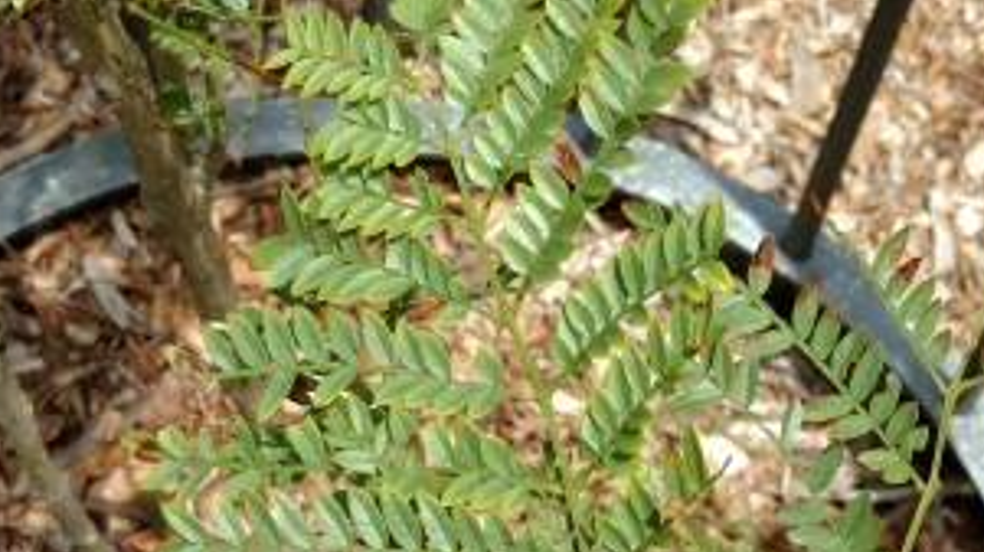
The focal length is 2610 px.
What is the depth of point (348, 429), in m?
0.83
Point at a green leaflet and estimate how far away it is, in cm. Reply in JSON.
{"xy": [642, 279], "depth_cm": 84.9}
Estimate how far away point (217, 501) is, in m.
0.86
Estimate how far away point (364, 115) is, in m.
0.86
